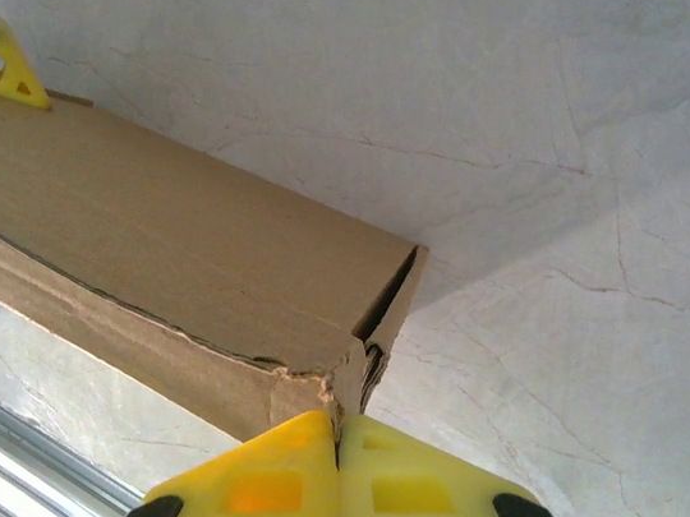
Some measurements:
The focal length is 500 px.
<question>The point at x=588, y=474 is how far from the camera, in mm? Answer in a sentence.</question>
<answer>Measured from the camera, the point at x=588, y=474 is 244 mm away.</answer>
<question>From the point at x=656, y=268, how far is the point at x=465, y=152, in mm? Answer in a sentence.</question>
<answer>From the point at x=656, y=268 to the point at x=465, y=152 it is 97 mm.</answer>
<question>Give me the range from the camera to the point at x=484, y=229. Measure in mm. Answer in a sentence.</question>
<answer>The point at x=484, y=229 lies at roughly 237 mm from the camera.</answer>
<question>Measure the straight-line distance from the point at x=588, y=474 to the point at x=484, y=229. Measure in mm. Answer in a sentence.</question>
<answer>Measured point to point, the point at x=588, y=474 and the point at x=484, y=229 are 128 mm apart.</answer>
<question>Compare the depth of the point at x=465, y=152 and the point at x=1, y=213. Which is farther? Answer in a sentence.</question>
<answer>Out of the point at x=465, y=152 and the point at x=1, y=213, the one further from the camera is the point at x=465, y=152.</answer>
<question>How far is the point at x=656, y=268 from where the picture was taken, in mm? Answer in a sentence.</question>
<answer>The image puts the point at x=656, y=268 at a depth of 222 mm.</answer>
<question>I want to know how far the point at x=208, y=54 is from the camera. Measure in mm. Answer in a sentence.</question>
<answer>From where the picture was taken, the point at x=208, y=54 is about 255 mm away.</answer>
